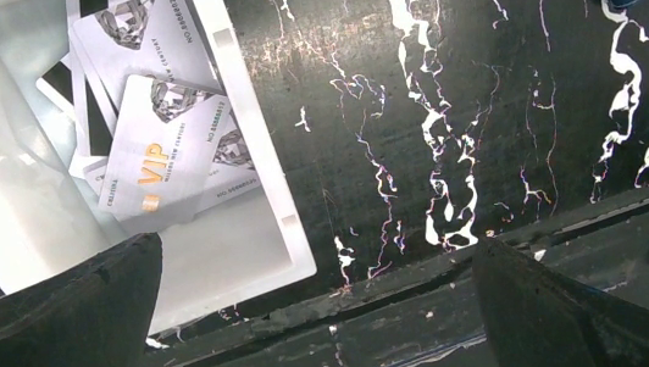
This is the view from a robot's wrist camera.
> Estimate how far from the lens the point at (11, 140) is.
Estimated at 24.4 centimetres.
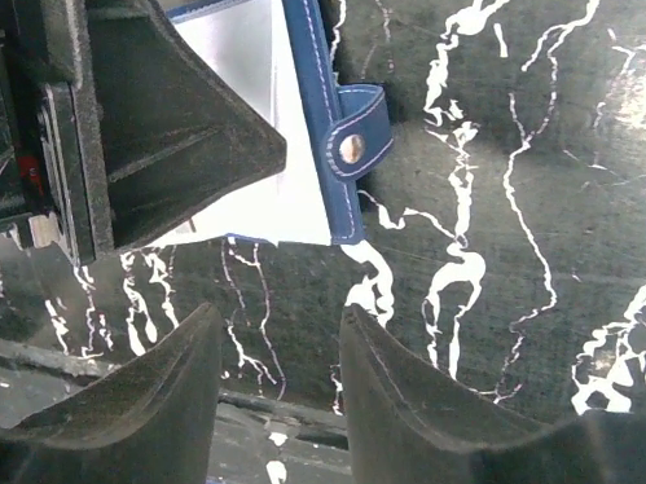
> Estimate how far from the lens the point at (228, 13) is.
Estimated at 22.0 centimetres.
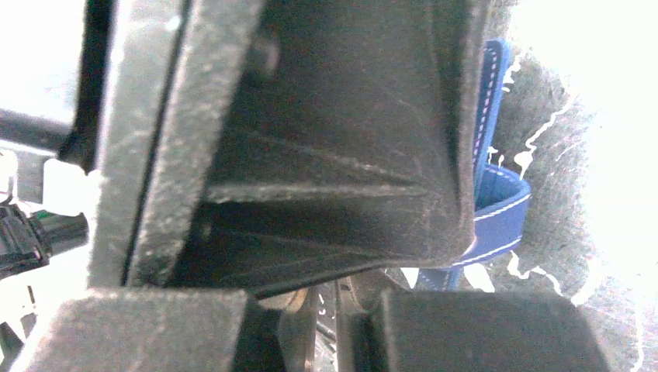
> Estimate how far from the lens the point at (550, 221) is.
Estimated at 16.2 centimetres.
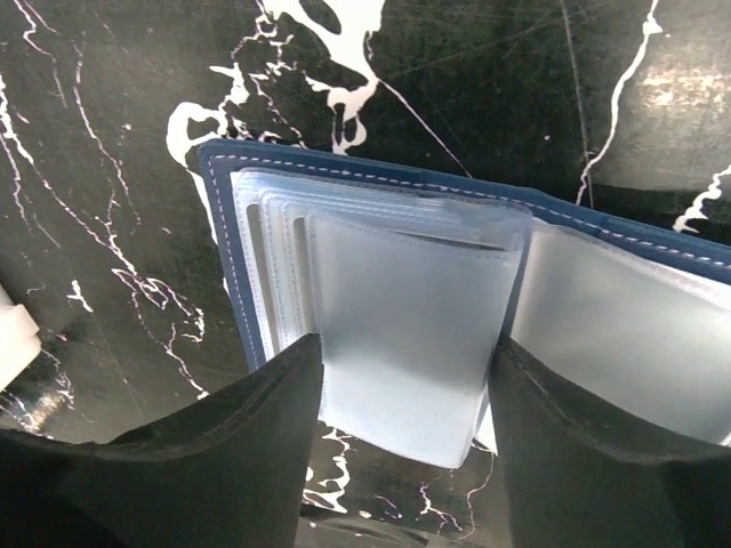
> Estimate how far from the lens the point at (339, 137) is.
Estimated at 12.1 centimetres.
